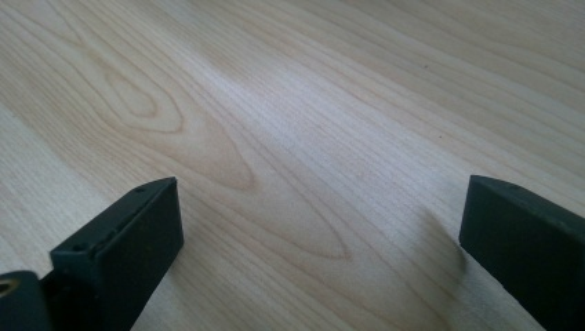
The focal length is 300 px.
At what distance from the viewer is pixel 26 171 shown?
0.107 m

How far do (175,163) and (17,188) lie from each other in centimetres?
5.5

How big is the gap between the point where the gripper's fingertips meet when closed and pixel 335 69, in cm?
5.1

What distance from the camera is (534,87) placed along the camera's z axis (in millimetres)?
127

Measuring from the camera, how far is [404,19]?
142mm

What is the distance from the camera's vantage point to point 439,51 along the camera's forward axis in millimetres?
134

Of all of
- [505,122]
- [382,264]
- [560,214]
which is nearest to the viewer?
[560,214]

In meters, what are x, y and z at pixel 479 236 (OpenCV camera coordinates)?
(0.049, 0.019, 0.078)

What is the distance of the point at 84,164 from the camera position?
0.356ft

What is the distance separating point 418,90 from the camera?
0.410 feet

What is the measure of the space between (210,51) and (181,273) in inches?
3.63

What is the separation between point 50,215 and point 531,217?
13.8 cm

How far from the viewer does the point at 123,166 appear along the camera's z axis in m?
0.109

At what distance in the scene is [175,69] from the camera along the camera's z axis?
0.127 metres

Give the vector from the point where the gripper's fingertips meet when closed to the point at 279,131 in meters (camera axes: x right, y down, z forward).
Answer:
(-0.014, -0.019, 0.003)

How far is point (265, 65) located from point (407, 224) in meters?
0.085

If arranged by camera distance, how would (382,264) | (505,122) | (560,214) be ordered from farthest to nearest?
(505,122), (382,264), (560,214)

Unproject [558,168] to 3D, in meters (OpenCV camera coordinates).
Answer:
(0.100, 0.001, 0.111)

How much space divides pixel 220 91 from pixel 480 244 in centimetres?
10.4

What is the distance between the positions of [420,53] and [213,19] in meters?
0.096

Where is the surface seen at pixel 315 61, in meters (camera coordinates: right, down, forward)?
(0.010, -0.045, 0.130)

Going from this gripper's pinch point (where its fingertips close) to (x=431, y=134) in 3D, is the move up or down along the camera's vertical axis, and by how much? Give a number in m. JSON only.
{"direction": "up", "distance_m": 0.019}

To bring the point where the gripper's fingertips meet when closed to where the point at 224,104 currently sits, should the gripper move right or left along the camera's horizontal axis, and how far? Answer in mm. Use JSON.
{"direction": "left", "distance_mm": 36}

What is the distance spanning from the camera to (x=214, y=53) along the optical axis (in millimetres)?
131

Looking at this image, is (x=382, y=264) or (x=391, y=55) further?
(x=391, y=55)

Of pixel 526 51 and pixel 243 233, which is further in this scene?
pixel 526 51

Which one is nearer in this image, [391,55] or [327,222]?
[327,222]
